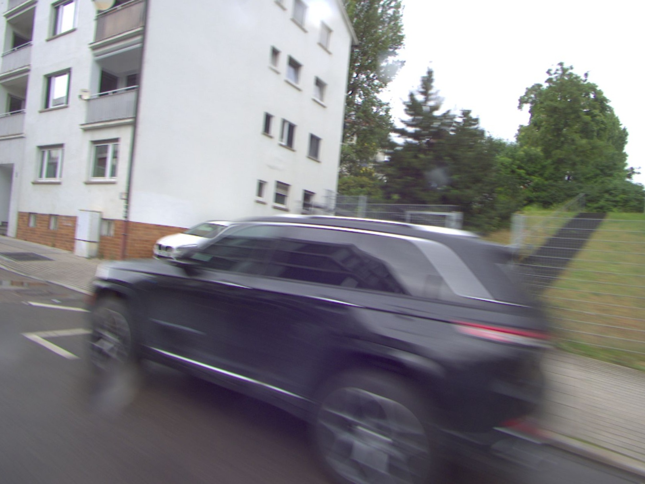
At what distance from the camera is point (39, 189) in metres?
16.2

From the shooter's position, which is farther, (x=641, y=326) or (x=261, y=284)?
(x=641, y=326)

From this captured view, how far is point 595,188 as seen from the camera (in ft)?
104

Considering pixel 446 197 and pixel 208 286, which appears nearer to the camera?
pixel 208 286

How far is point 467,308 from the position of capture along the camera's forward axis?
91.9 inches

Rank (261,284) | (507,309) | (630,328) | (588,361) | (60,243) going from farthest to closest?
(60,243) → (630,328) → (588,361) → (261,284) → (507,309)

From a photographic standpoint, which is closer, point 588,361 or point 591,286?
point 588,361

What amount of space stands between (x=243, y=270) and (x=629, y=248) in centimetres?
1566

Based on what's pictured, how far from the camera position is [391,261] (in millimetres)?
2745

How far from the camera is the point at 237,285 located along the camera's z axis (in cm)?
319

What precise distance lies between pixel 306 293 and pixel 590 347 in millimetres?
7425

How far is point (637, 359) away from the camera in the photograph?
23.9 ft

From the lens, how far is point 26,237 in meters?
16.5

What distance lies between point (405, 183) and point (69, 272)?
936cm

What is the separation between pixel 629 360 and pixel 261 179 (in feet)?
45.9

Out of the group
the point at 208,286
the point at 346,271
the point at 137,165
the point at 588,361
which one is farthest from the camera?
the point at 137,165

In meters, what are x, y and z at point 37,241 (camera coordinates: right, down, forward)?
(-11.01, 0.00, 16.01)

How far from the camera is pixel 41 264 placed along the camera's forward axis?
36.7ft

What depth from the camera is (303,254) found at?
10.2 ft

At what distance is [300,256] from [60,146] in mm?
16420

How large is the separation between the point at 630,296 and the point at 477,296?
34.6 ft

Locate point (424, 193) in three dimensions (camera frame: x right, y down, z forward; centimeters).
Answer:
(319, -145, 1231)

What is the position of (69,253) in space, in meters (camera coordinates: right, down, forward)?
(-8.40, 0.40, 13.69)
